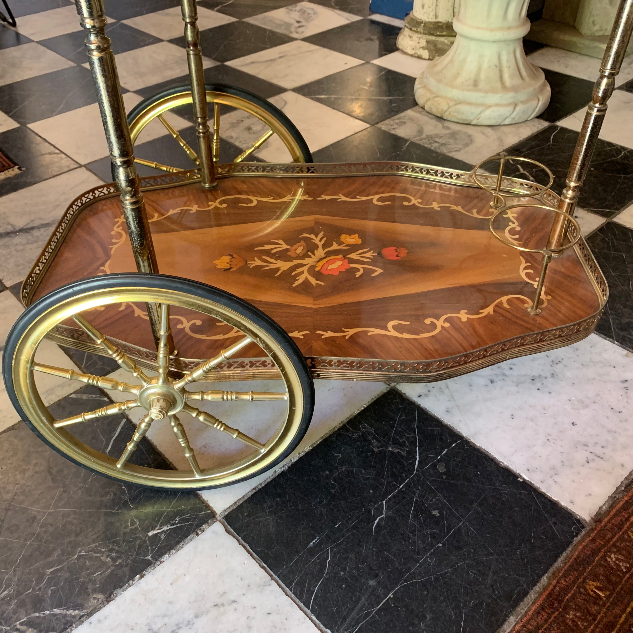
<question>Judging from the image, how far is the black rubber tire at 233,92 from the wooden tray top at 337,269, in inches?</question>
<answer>12.5 inches</answer>
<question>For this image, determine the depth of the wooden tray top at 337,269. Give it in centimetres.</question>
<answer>117.3 centimetres</answer>
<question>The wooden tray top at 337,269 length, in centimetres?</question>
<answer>70.6 centimetres</answer>
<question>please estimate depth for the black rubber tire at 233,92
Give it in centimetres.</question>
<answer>129.8 centimetres</answer>
